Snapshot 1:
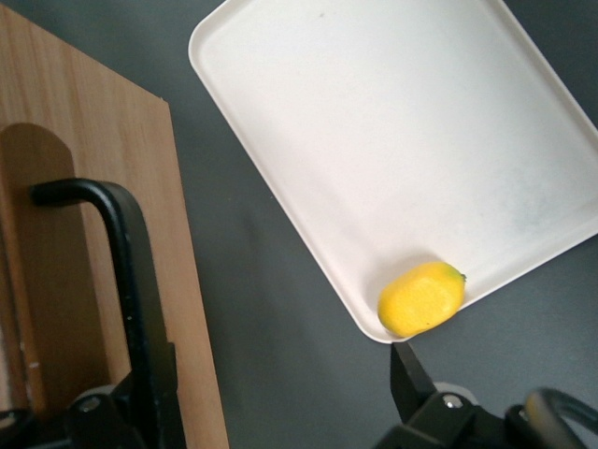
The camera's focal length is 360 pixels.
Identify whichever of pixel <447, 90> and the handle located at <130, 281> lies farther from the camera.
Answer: pixel <447, 90>
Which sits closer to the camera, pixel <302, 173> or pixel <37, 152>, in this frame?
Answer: pixel <37, 152>
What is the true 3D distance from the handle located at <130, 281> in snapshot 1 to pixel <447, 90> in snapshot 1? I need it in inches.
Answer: 12.9
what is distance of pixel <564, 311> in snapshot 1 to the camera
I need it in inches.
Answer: 12.9
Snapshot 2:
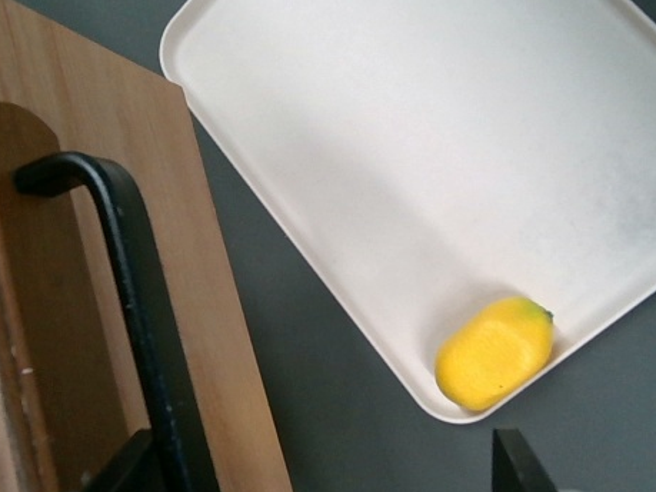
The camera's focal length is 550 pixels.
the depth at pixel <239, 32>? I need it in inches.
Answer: 17.1
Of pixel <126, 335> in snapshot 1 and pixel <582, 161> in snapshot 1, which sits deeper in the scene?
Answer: pixel <582, 161> in snapshot 1
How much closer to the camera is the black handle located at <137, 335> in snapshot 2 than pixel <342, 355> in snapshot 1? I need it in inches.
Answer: 9.3
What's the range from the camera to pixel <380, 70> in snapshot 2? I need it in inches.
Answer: 15.5
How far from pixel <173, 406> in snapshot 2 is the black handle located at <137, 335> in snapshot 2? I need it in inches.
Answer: 0.8
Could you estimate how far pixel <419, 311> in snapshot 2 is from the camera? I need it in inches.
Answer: 15.1
